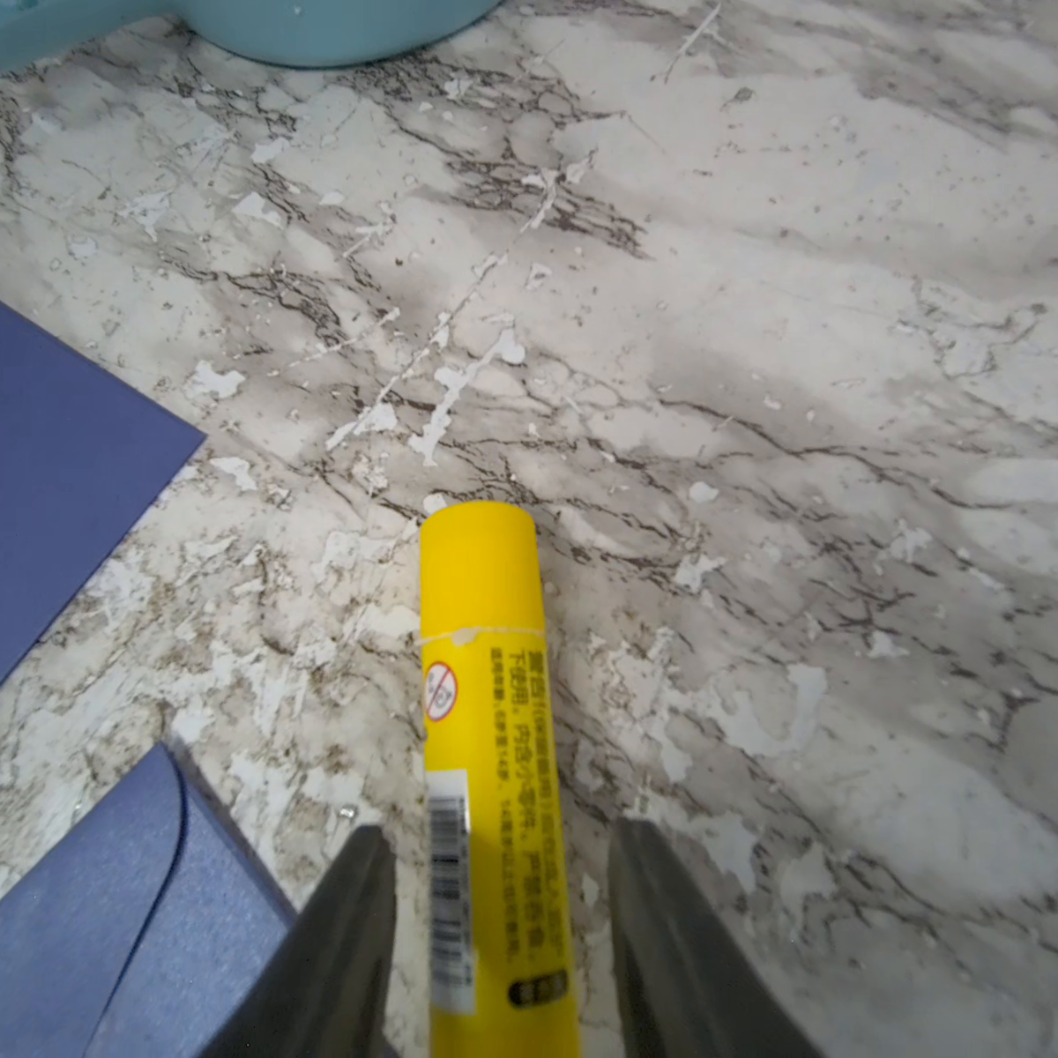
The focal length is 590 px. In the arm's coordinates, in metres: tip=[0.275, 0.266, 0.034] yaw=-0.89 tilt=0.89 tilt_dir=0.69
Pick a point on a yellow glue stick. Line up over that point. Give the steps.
Yellow glue stick: pixel (503, 986)
Going straight down, the gripper lands at: (491, 863)
Gap right in the image ≈ 0.001 m
Gap up in the image ≈ -0.014 m
Image right, in the arm's axes = (cos(yaw), sin(yaw)) = (cos(-0.89), sin(-0.89)) = (0.629, -0.777)
Image up, in the arm's axes = (-sin(yaw), cos(yaw)) = (0.777, 0.629)
Move = gap right × image right + gap up × image up = 0.001 × (0.629, -0.777) + (-0.014) × (0.777, 0.629) = (-0.010, -0.010) m
Goal = tip + move = (0.275, 0.266) + (-0.010, -0.010) = (0.265, 0.256) m
Distance to move = √((-0.010)² + (-0.010)²) = 0.014 m
Lined up to begin with (within 0.02 m)? 0.014 < 0.02, so yes
